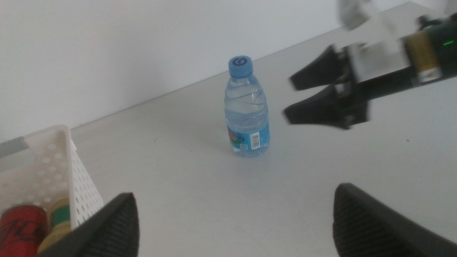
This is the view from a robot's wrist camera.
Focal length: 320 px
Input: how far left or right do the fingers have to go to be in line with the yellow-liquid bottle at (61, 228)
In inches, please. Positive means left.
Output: 7.8
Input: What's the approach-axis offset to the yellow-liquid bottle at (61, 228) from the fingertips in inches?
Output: 8.4
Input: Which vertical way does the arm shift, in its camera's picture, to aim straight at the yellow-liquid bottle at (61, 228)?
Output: down
